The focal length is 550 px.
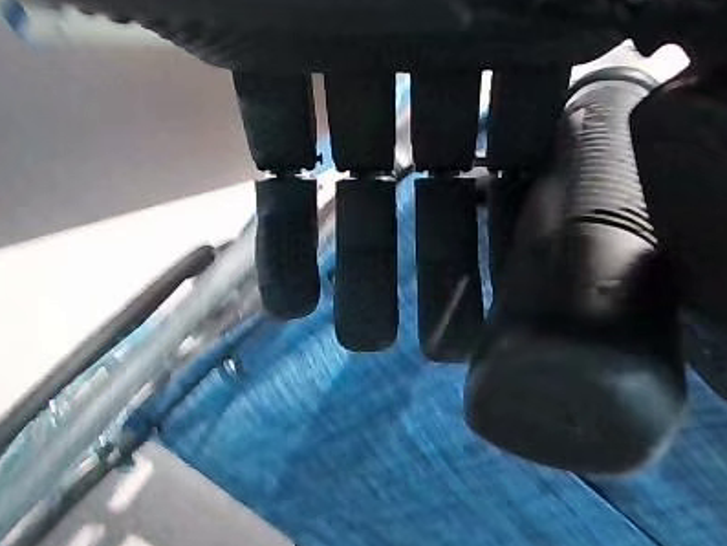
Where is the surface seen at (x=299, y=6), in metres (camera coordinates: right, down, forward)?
(-0.007, -0.030, 0.062)

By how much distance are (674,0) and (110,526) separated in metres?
0.816

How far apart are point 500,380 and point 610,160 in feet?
0.155

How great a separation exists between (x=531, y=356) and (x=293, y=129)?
0.081 meters

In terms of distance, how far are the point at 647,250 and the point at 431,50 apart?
0.127 ft

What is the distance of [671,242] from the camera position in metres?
0.066

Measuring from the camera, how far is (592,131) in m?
0.104

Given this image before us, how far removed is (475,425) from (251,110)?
3.15 inches

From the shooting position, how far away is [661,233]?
6.6 centimetres

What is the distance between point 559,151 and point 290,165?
0.199 feet

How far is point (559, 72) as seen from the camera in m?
0.094

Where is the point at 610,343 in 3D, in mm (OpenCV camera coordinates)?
(28, 8, 60)

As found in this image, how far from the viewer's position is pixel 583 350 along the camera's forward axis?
0.060 meters

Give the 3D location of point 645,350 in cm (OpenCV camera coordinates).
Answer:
(3.2, 0.9, 6.0)

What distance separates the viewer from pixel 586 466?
6.7 cm

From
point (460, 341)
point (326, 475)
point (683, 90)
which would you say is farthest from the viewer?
point (326, 475)

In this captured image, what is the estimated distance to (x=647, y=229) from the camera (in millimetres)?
71

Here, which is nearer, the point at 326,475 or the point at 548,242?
the point at 548,242

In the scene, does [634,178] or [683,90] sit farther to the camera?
[634,178]

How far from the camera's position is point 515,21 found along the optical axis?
0.209ft

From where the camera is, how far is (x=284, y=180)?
13.1cm

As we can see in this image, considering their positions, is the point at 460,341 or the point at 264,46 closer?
the point at 264,46

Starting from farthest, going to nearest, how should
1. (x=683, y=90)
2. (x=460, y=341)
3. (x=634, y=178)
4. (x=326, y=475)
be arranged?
1. (x=326, y=475)
2. (x=460, y=341)
3. (x=634, y=178)
4. (x=683, y=90)
